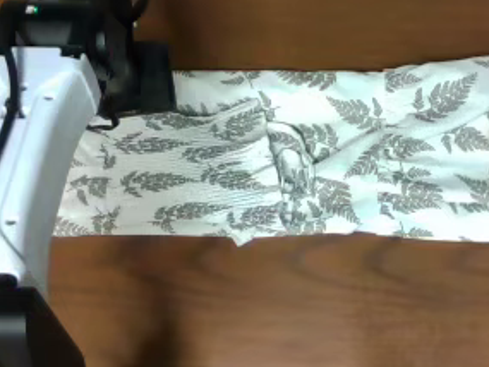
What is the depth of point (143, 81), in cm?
72.9
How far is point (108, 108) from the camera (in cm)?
72.4
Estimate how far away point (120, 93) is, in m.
0.683
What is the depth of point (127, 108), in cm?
72.5
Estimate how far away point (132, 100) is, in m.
0.726
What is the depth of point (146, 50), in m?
0.733
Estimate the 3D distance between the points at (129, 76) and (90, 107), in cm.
13.1
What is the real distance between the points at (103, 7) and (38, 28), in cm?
5.2
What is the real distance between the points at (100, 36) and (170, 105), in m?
0.198
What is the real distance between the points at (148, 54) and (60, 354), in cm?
34.3
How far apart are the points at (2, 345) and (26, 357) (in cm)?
1.4
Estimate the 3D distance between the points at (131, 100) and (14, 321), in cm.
34.4
